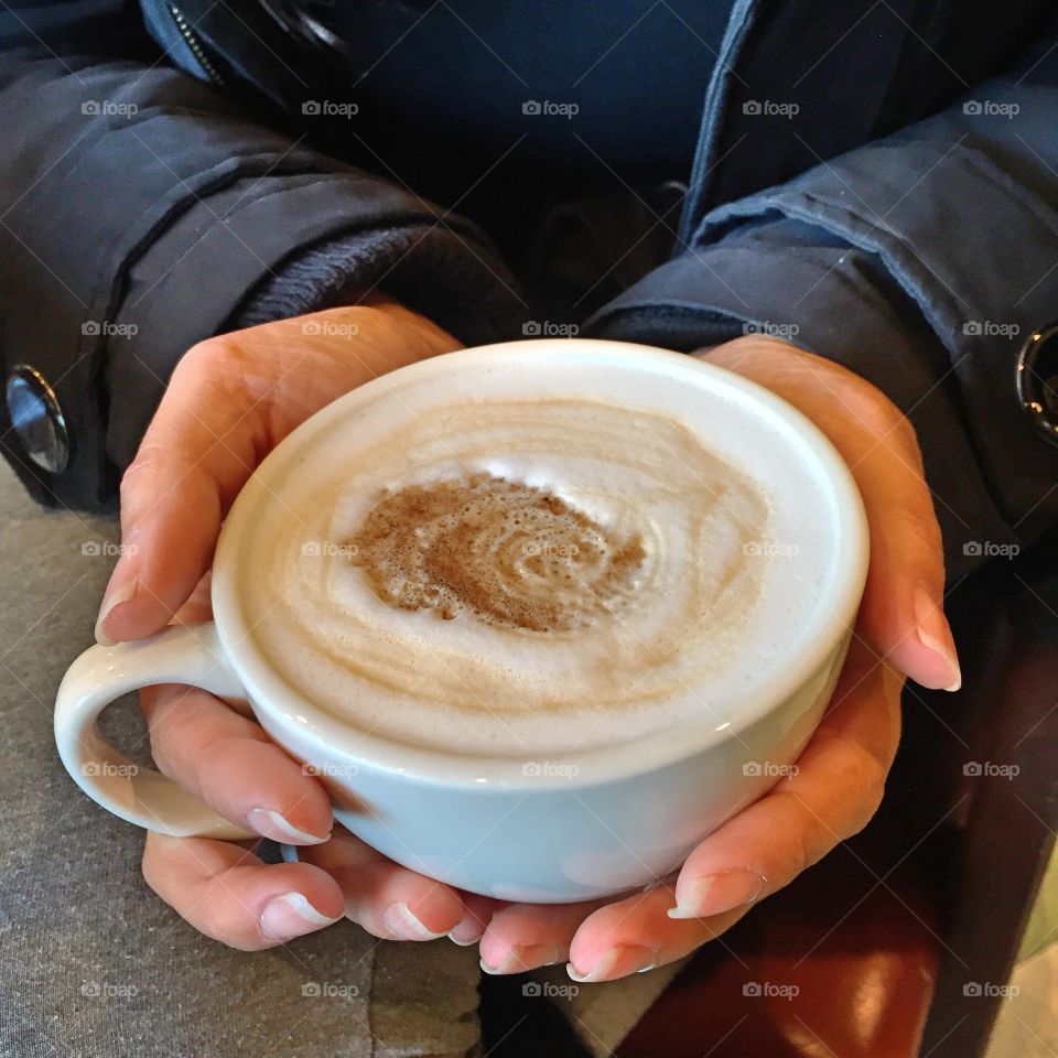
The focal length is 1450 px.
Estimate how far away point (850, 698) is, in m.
0.294
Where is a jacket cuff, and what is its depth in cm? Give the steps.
Location: (824, 325)
Opposite edges: (692, 252), (1013, 537)
Apparent size = √((1013 - 692)² + (537 - 252)²) = 429 px
Actual size ≈ 10.2 cm
Depth = focal length · actual size / apparent size = 1450 · 10.2 / 429 = 34.5 cm
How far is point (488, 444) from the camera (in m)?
0.298
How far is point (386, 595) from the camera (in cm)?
26.8
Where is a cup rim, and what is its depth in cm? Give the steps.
Location: (594, 757)
Opposite edges: (228, 656), (867, 546)
Apparent size = √((867 - 228)² + (656 - 546)²) = 648 px
Actual size ≈ 11.0 cm
Depth = focal length · actual size / apparent size = 1450 · 11.0 / 648 = 24.6 cm
